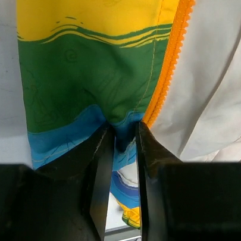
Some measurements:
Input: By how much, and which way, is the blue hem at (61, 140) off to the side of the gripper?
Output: 3.4 centimetres to the left.
